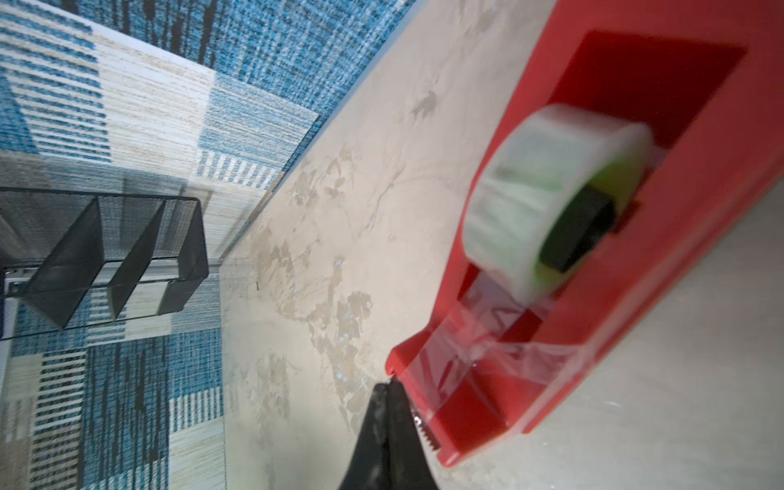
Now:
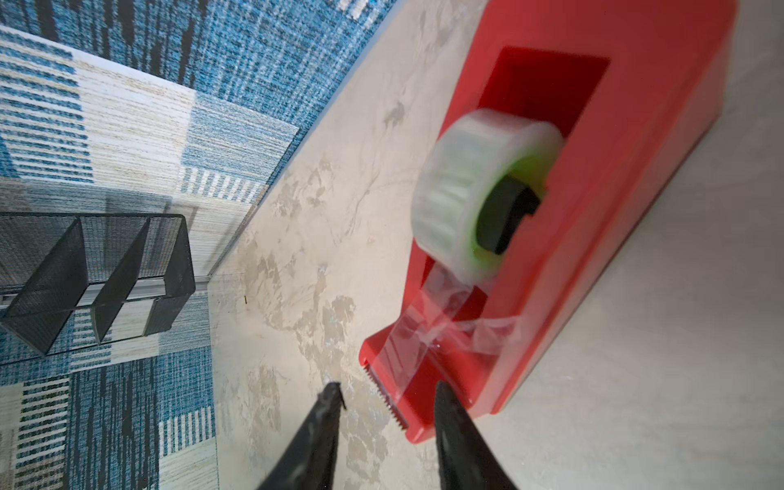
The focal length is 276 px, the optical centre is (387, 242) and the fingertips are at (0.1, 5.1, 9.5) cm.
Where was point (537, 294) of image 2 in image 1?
[608, 323]
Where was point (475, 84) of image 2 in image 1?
[547, 74]
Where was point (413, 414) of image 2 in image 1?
[447, 436]
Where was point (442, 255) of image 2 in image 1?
[499, 270]
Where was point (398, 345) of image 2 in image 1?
[434, 361]
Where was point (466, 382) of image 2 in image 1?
[504, 405]
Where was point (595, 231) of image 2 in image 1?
[684, 254]
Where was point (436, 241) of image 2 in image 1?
[493, 254]
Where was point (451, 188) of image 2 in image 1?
[522, 196]
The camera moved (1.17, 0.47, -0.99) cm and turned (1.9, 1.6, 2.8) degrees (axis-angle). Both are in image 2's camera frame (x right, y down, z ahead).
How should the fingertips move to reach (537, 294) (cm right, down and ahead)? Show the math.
Same point in image 1: (608, 323)
Lens distortion: small
With the camera's turn undone = (608, 323) rotated by (-1.9, -1.6, -2.8) degrees = (601, 321)
Shift in x = 601 - 537 = 64 px
Pixels from centre = 601 - 387 = 214 px
Depth = (focal length × move right - pixels from centre × move ahead) / shift = (276 × 1.17 - 214 × (-0.99)) / 64 = (322.92 - (-211.86)) / 64 = 534.78 / 64 = 8.4 cm
Right of the camera = (x - centre x) × depth / focal length = (537 - 387) × 8.4 / 276 = 4.6 cm
Down from the camera = (y - centre y) × depth / focal length = (294 - 242) × 8.4 / 276 = 1.6 cm
From the fingertips = (right, down, depth) - fingertips = (4.6, 1.6, 8.4) - (0.1, 5.1, 9.5) = (4.5, -3.5, -1.1) cm
If I closed now, would that point be between the fingertips? no
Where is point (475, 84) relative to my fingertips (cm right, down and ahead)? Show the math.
Same point in image 1: (547, 74)
Lens distortion: small
With the camera's turn undone = (547, 74) rotated by (-1.9, -1.6, -2.8) degrees = (526, 82)
Shift in x = 526 - 475 = 51 px
Pixels from centre = 526 - 387 = 139 px
Depth = (focal length × move right - pixels from centre × move ahead) / shift = (276 × 1.17 - 139 × (-0.99)) / 51 = (322.92 - (-137.61)) / 51 = 460.53 / 51 = 9.0 cm
Right of the camera ≈ 2.9 cm
Down from the camera ≈ -4.9 cm
From the fingertips = (right, down, depth) - fingertips = (2.9, -4.9, 9.0) - (0.1, 5.1, 9.5) = (2.8, -10.0, -0.5) cm
If I closed now, would that point be between the fingertips? no
